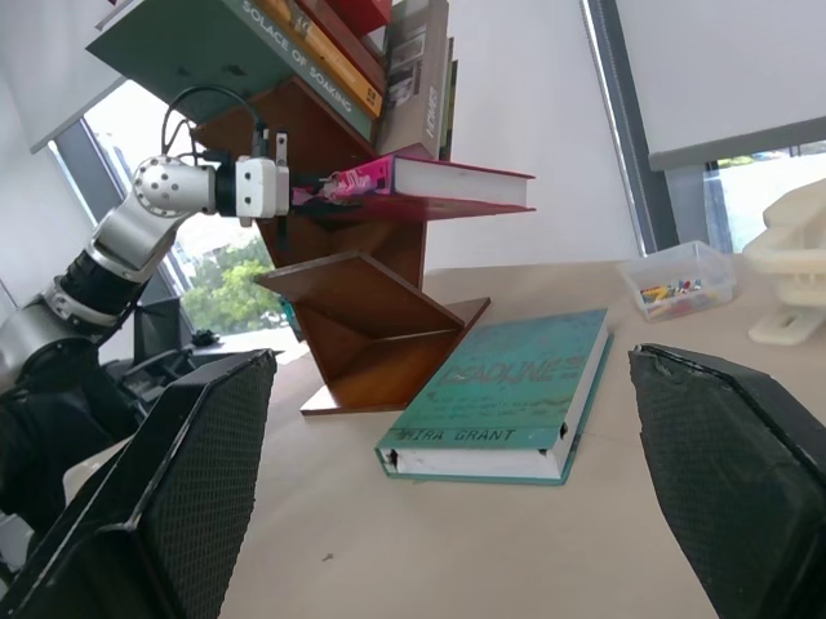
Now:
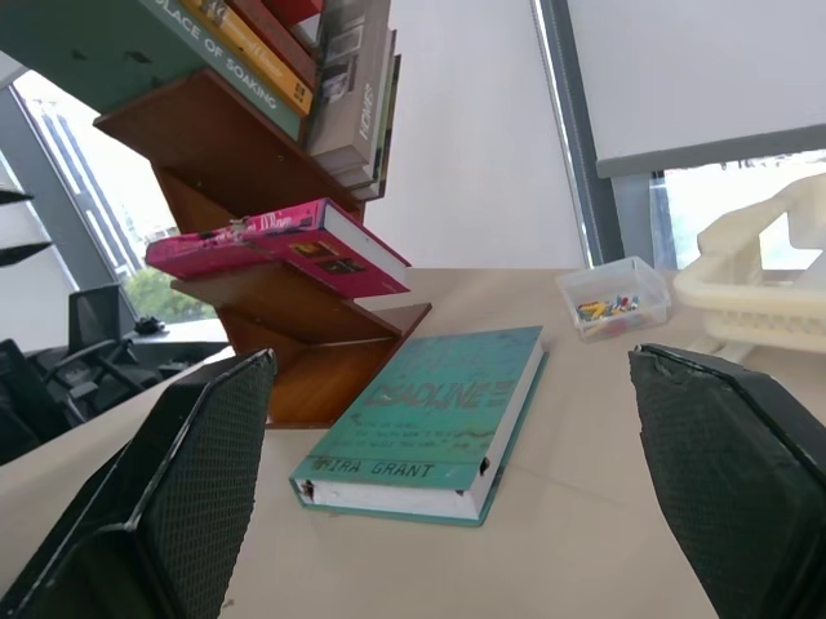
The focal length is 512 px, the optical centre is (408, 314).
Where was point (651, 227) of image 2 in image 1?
[706, 219]
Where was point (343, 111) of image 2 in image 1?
[410, 112]
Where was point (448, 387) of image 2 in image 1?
[519, 365]
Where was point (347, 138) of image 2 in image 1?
[415, 137]
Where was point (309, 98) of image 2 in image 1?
[379, 102]
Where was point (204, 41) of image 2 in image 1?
[292, 52]
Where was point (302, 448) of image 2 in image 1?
[382, 424]
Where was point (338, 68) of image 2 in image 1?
[403, 74]
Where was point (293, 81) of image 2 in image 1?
[365, 87]
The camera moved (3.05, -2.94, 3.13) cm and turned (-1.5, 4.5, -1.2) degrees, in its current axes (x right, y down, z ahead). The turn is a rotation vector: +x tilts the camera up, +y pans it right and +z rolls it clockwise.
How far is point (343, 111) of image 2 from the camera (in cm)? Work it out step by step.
In image 1: (410, 112)
Lens distortion: small
Corrected for the turn = (410, 112) rotated by (1.5, -4.5, 1.2) degrees = (374, 95)
Parallax in x = 374 - 343 = 31 px
Pixels from centre = 374 - 408 = -34 px
Depth = (focal length * move right - pixels from centre * move ahead) / parallax = (512 * 3.05 - (-34) * 3.13) / 31 = (1561.6 - (-106.42)) / 31 = 1668.02 / 31 = 53.8 cm
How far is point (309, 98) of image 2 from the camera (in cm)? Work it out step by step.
In image 1: (379, 102)
Lens distortion: small
Corrected for the turn = (379, 102) rotated by (1.5, -4.5, 1.2) degrees = (343, 83)
Parallax in x = 343 - 309 = 34 px
Pixels from centre = 343 - 408 = -65 px
Depth = (focal length * move right - pixels from centre * move ahead) / parallax = (512 * 3.05 - (-65) * 3.13) / 34 = (1561.6 - (-203.45)) / 34 = 1765.05 / 34 = 51.9 cm
